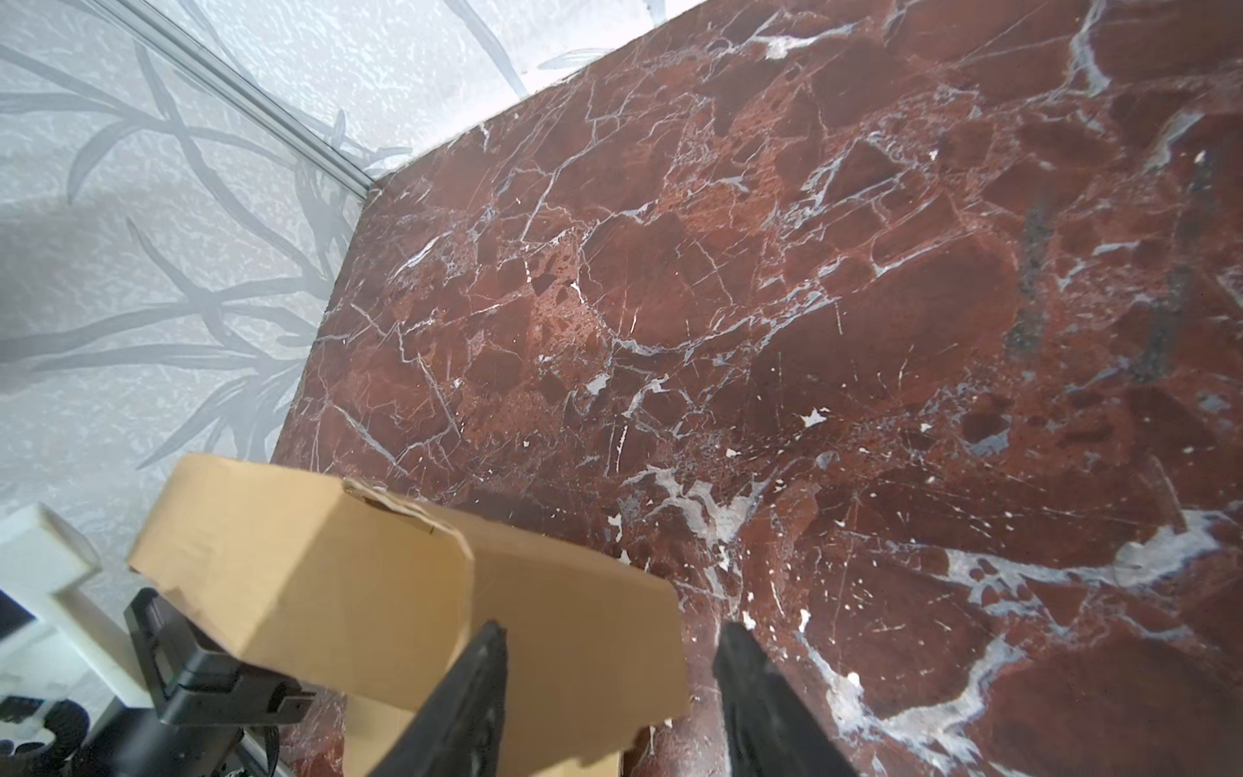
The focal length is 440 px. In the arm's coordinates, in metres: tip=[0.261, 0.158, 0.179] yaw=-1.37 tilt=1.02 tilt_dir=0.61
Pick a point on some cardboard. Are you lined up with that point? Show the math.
Cardboard: pixel (338, 581)
Going straight down, the gripper lands at: (789, 624)
Gap right in the picture ≈ -0.084 m
Gap up in the picture ≈ 0.012 m
Picture right, in the arm's axes = (cos(yaw), sin(yaw)) = (cos(-1.37), sin(-1.37)) = (0.199, -0.980)
Picture up, in the arm's axes = (-sin(yaw), cos(yaw)) = (0.980, 0.199)
Move = gap right · picture right + gap up · picture up = -0.084 · (0.199, -0.980) + 0.012 · (0.980, 0.199) = (-0.005, 0.085) m
New position = tip + move = (0.261, 0.158) + (-0.005, 0.085) = (0.256, 0.243) m
Distance to move = √((-0.005)² + 0.085²) = 0.085 m
Lined up (within 0.02 m)? 0.085 ≥ 0.02, so no
